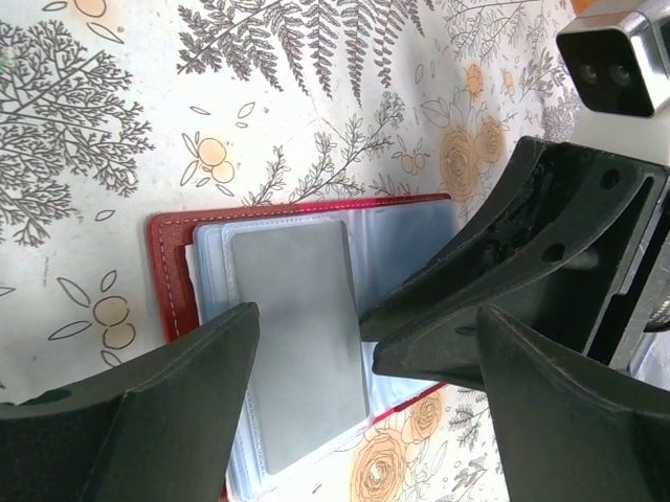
- Tell me the distance between the camera and point x=337, y=212. In mm, please. A rough figure will do.
- 190 mm
- Guess how far point x=504, y=55 is from the lens. In mm, please. A rough figure will do.
- 295 mm
- What distance is point x=626, y=333 from the camera at in mm? A rough figure will do.
- 166 mm
- Can you tell me which is farther away, point x=534, y=456 or point x=415, y=132?
- Point x=415, y=132
- For this photo, is point x=381, y=289 or point x=616, y=199 closer to the camera?
- Point x=616, y=199
